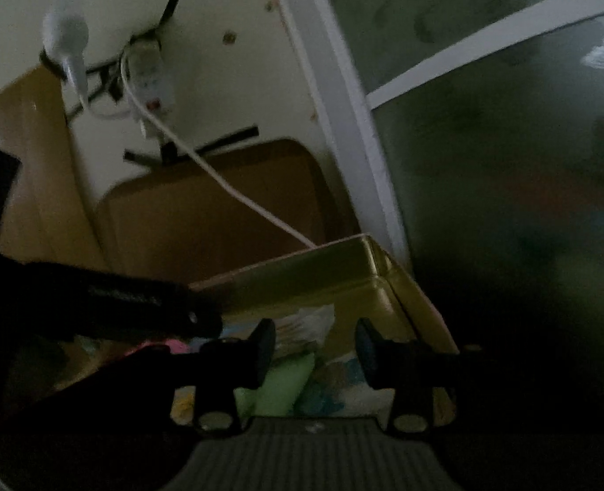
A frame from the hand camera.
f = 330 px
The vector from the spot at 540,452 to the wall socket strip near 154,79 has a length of 576 mm.
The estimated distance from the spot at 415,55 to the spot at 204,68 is 354 mm.
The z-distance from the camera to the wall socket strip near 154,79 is 442 mm.
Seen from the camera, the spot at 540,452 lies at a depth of 38 mm.
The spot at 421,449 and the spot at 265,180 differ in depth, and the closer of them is the spot at 421,449.
